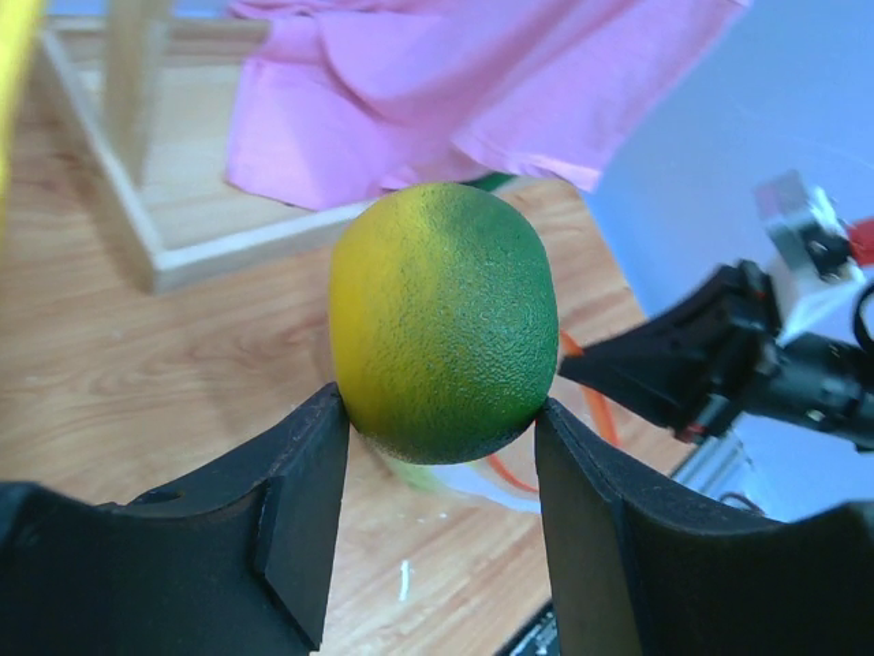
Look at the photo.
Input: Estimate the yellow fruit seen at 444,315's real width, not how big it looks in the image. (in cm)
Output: Just about 5.5 cm.
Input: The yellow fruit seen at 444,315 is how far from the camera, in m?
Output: Close to 0.117 m.
